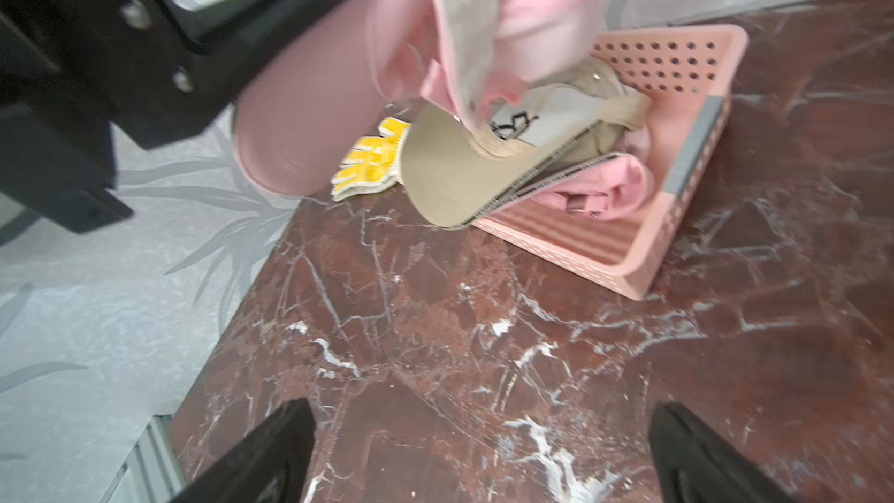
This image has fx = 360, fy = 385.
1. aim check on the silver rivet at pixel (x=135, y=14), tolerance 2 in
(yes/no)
no
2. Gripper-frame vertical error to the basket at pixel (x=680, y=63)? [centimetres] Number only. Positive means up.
5.3
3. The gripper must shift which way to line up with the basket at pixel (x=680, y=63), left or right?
right
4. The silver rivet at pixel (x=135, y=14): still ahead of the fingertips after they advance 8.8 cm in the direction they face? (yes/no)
no
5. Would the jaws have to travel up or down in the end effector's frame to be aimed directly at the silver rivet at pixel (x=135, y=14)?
up
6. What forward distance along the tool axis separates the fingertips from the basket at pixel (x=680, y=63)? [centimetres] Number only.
28.7
